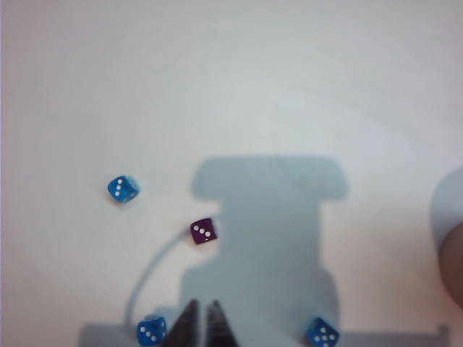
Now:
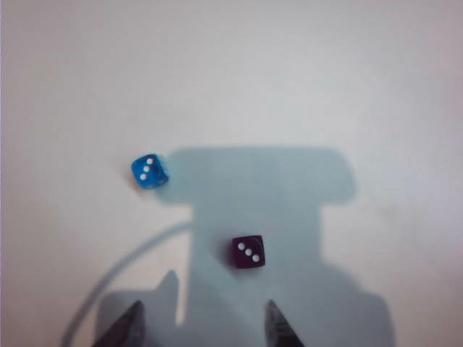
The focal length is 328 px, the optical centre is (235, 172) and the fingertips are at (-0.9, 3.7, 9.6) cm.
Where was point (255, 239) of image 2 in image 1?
[206, 221]
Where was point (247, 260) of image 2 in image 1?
[202, 237]
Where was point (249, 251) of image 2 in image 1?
[202, 230]
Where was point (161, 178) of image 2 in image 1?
[132, 192]
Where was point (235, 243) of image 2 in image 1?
[192, 227]
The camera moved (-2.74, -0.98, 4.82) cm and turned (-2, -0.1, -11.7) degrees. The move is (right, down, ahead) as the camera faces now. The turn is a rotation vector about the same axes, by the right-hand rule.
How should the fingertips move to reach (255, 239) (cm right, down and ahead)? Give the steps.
Match in image 1: (206, 221)
Lens distortion: small
With the camera's turn undone = (206, 221) rotated by (2, 0.1, 11.7) degrees = (199, 203)
Disparity in x = 199 − 255 = -56 px
Pixels from centre = 199 − 235 = -36 px
Depth = (focal length × move right − pixels from centre × move ahead) / disparity = (328 × (-2.74) − (-36) × 4.82) / (-56) = (-898.72 − (-173.52)) / (-56) = -725.2 / (-56) = 13.0 cm
Right of the camera = (x − centre x) × depth / focal length = (255 − 235) × 13.0 / 328 = 0.8 cm
Down from the camera = (y − centre y) × depth / focal length = (239 − 172) × 13.0 / 328 = 2.7 cm
Offset = (right, down, depth) − fingertips = (0.8, 2.7, 13.0) − (-0.9, 3.7, 9.6) = (1.7, -1.0, 3.4) cm
Would closing now pinch that exact spot? no
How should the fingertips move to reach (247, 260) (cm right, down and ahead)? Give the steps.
Match in image 1: (202, 237)
Lens distortion: small
With the camera's turn undone = (202, 237) rotated by (2, 0.1, 11.7) degrees = (192, 217)
Disparity in x = 192 − 247 = -55 px
Pixels from centre = 192 − 235 = -43 px
Depth = (focal length × move right − pixels from centre × move ahead) / disparity = (328 × (-2.74) − (-43) × 4.82) / (-55) = (-898.72 − (-207.26)) / (-55) = -691.46 / (-55) = 12.6 cm
Right of the camera = (x − centre x) × depth / focal length = (247 − 235) × 12.6 / 328 = 0.5 cm
Down from the camera = (y − centre y) × depth / focal length = (260 − 172) × 12.6 / 328 = 3.4 cm
Offset = (right, down, depth) − fingertips = (0.5, 3.4, 12.6) − (-0.9, 3.7, 9.6) = (1.4, -0.3, 3.0) cm
Would closing now pinch that exact spot? no
